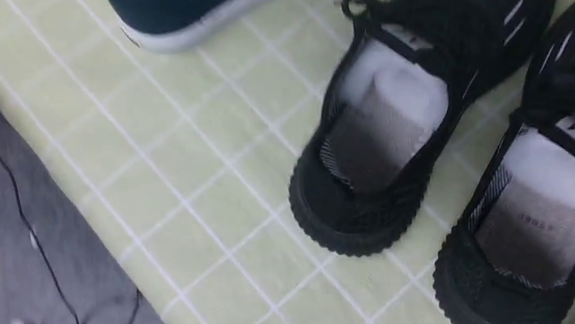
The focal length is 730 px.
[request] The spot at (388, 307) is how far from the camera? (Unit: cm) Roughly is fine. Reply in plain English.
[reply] The camera sees the spot at (388, 307) at a depth of 47 centimetres.
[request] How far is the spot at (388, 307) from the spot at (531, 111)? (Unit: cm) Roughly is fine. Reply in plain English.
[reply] The segment joining the spot at (388, 307) and the spot at (531, 111) has a length of 16 centimetres.
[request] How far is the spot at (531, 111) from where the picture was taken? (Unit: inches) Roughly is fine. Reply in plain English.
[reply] The distance between the lens and the spot at (531, 111) is 16 inches.
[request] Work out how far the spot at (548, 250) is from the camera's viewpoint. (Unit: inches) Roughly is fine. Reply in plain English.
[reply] From the lens, the spot at (548, 250) is about 17 inches away.
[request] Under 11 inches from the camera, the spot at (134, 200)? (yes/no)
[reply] no
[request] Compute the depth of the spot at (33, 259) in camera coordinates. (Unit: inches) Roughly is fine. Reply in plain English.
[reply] The z-distance from the camera to the spot at (33, 259) is 49 inches.
